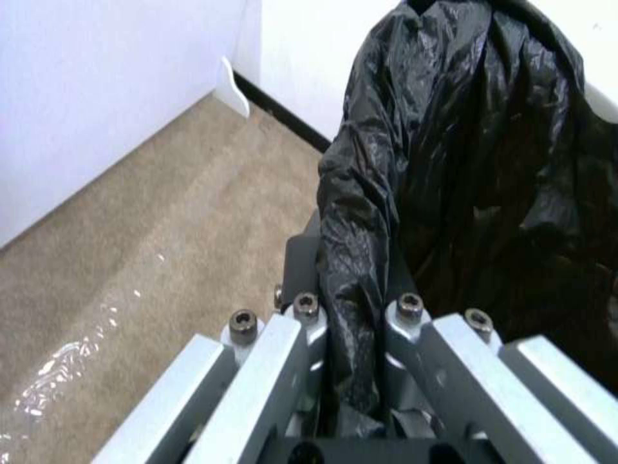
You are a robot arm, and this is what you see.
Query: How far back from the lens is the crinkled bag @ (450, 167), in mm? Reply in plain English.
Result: From where the picture was taken, the crinkled bag @ (450, 167) is about 175 mm away.
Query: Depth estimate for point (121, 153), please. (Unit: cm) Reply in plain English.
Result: The camera sees point (121, 153) at a depth of 70.8 cm.
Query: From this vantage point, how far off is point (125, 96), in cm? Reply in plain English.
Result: In this image, the depth of point (125, 96) is roughly 63.8 cm.
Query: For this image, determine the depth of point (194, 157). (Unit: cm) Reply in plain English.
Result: From the lens, point (194, 157) is about 85.9 cm away.
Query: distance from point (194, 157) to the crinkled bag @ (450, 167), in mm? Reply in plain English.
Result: Between point (194, 157) and the crinkled bag @ (450, 167), the distance is 801 mm.
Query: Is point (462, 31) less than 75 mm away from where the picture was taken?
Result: no
